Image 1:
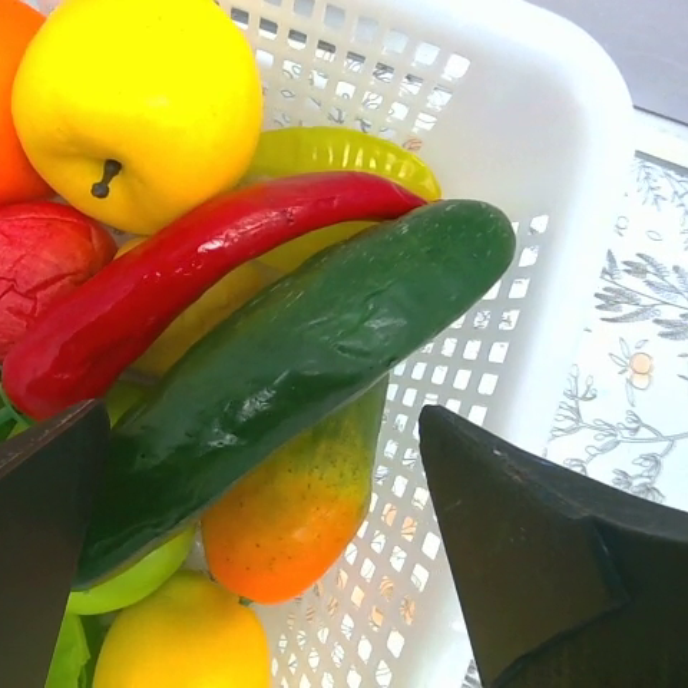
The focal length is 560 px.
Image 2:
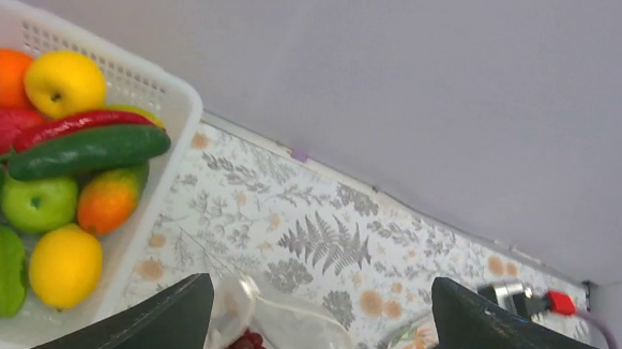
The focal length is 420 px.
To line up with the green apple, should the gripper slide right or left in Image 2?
left
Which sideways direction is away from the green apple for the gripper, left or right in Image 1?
right
